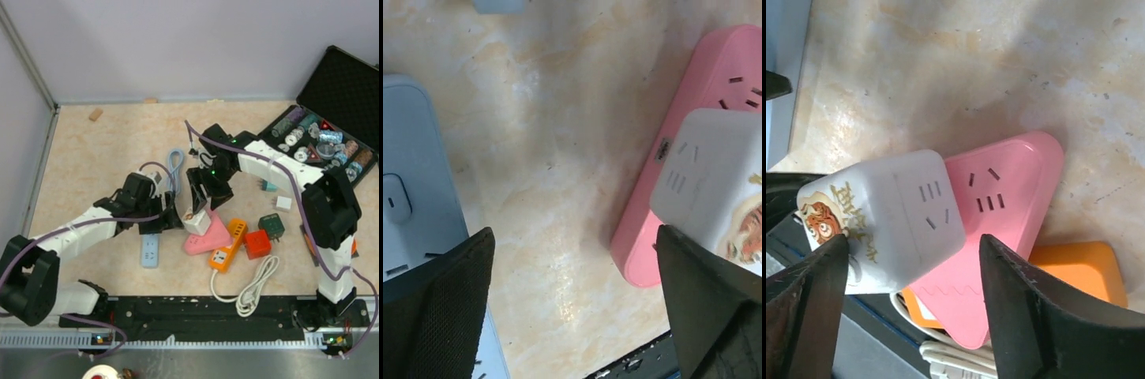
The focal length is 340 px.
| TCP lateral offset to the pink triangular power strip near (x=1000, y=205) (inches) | 1.7 to the right |
